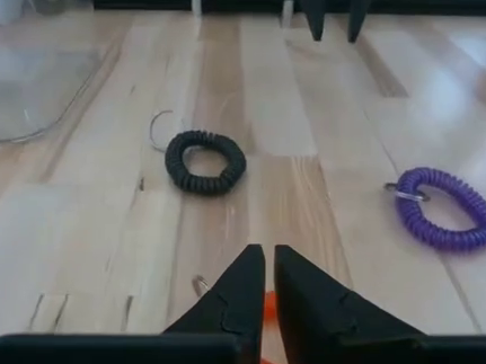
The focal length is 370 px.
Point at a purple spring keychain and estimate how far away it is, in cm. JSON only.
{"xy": [449, 240], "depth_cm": 16.7}
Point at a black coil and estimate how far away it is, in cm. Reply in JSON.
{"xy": [203, 185], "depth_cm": 19.2}
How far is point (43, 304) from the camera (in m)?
0.146
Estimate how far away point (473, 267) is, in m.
0.163
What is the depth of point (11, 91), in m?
0.276
